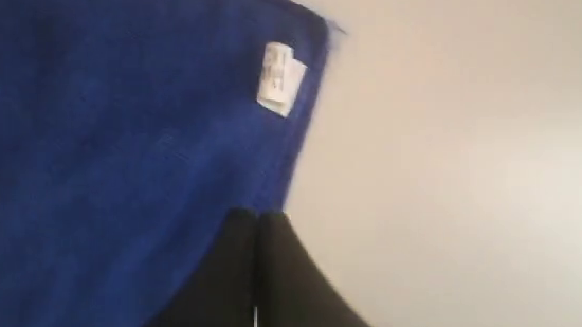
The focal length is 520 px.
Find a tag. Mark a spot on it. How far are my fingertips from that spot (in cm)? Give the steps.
Where the fingertips would meet: at (253, 251), depth ≈ 12.0 cm
Tag: at (279, 78), depth ≈ 22.9 cm
Ahead = object depth − fingertip depth = 22.9 − 12.0 = 10.9 cm
Right of the fingertips ≈ 1.1 cm
Down from the fingertips ≈ -4.7 cm
Total distance = √(ahead² + right² + down²) = √(10.9² + 1.1² + (-4.7)²) = 11.9 cm
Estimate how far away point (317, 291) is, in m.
0.084
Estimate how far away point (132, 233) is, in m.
0.201
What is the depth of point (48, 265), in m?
0.194
